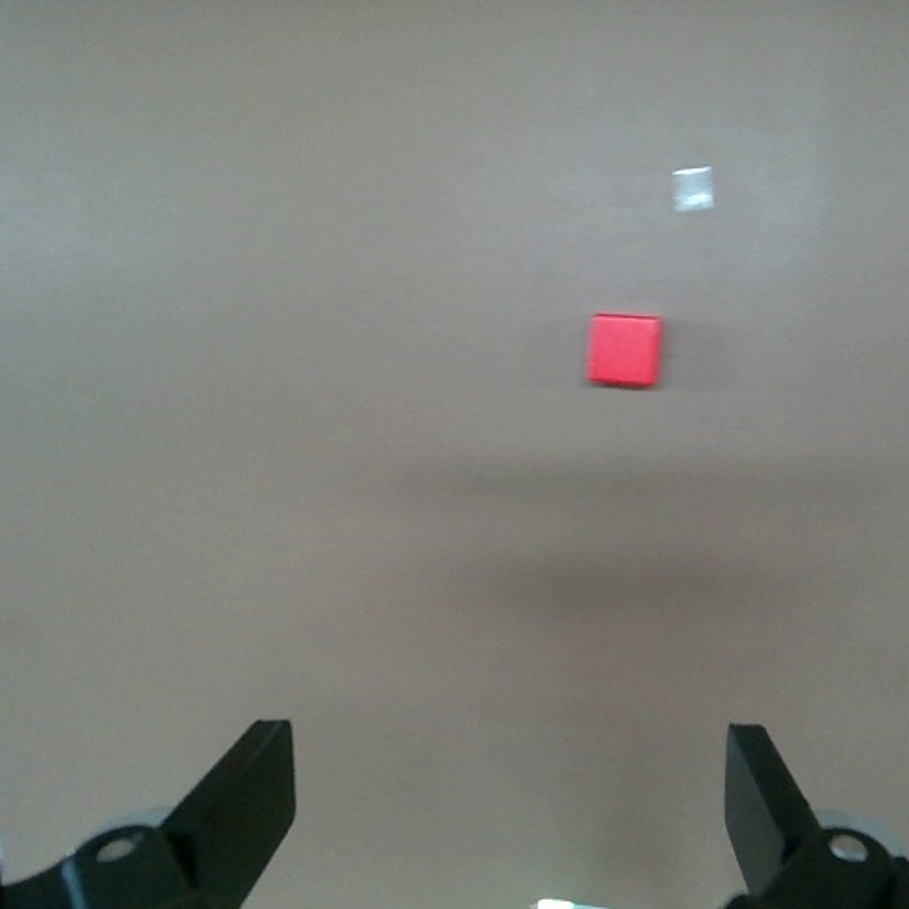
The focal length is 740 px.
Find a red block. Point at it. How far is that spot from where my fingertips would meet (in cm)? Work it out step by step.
Where the fingertips would meet: at (513, 739), depth ≈ 16.4 cm
Red block: at (622, 345), depth ≈ 52.8 cm
Ahead = object depth − fingertip depth = 52.8 − 16.4 = 36.4 cm
Right of the fingertips ≈ 5.6 cm
Down from the fingertips ≈ -14.6 cm
Distance = √(ahead² + right² + down²) = √(36.4² + 5.6² + (-14.6)²) = 39.6 cm
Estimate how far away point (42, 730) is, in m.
0.730
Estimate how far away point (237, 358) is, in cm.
62.1
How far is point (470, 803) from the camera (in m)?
0.682
